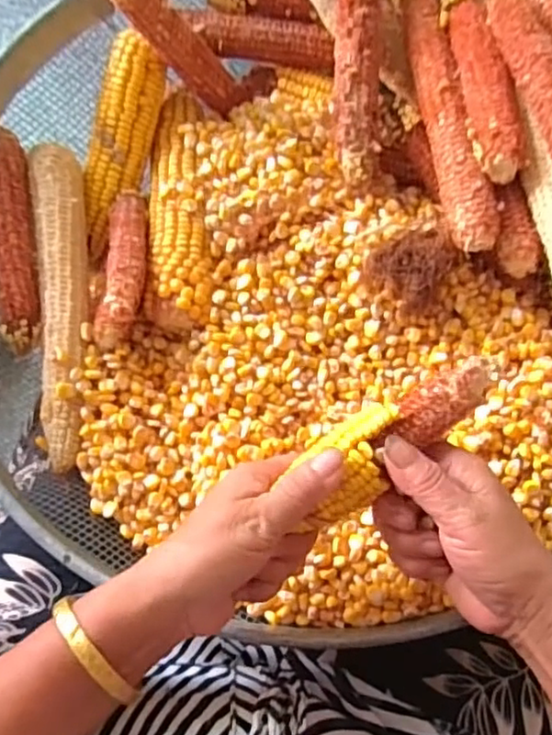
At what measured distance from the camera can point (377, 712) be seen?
1.186 feet

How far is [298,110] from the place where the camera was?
0.517m

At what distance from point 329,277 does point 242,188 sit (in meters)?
0.092

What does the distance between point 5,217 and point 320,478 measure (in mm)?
295

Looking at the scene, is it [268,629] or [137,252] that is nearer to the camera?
[268,629]

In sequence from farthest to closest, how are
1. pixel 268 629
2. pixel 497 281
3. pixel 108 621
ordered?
pixel 497 281
pixel 268 629
pixel 108 621

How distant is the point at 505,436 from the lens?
0.405 meters

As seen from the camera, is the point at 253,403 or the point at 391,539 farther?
the point at 253,403

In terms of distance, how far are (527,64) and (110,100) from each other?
0.925ft

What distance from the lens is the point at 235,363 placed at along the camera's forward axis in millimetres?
447

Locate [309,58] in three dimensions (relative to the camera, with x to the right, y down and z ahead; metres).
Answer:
(0.026, -0.229, 0.523)

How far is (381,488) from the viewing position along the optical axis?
0.327 m

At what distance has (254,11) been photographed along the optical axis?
0.522 meters

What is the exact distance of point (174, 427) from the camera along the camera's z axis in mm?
442

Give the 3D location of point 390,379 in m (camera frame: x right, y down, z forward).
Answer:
(0.080, 0.010, 0.450)

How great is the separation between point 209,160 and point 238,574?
1.044ft

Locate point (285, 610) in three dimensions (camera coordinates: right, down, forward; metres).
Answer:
(0.006, 0.150, 0.378)

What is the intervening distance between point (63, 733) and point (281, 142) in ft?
1.334

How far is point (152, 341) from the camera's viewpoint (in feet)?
1.581

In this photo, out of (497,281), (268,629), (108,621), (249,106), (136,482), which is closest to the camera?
(108,621)

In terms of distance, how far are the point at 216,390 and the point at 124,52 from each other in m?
0.251

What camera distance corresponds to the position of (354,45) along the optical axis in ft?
1.539
